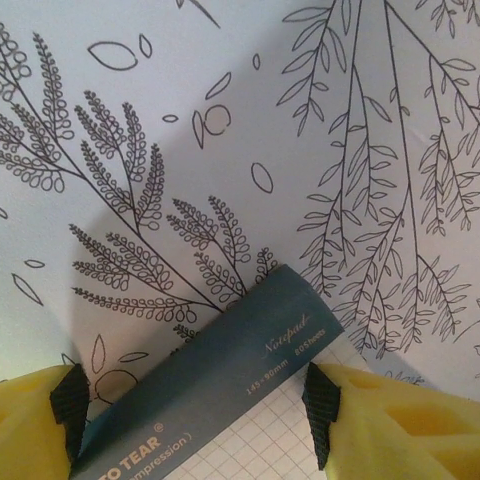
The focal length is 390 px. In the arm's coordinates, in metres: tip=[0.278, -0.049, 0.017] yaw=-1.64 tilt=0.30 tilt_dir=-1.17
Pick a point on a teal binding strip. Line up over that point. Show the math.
Teal binding strip: pixel (217, 365)
Spot straight below the gripper: (197, 383)
Gap right in the image ≈ 0.003 m
Gap up in the image ≈ 0.008 m
Image right, in the arm's axes = (cos(yaw), sin(yaw)) = (cos(-1.64), sin(-1.64)) = (-0.069, -0.998)
Image up, in the arm's axes = (-sin(yaw), cos(yaw)) = (0.998, -0.069)
Move = gap right · image right + gap up · image up = 0.003 · (-0.069, -0.998) + 0.008 · (0.998, -0.069) = (0.008, -0.004) m
Goal = tip + move = (0.278, -0.049) + (0.008, -0.004) = (0.286, -0.053) m
Distance to move = √(0.008² + (-0.004)²) = 0.009 m
Lined up before moving (within 0.02 m)? 0.009 < 0.02, so yes
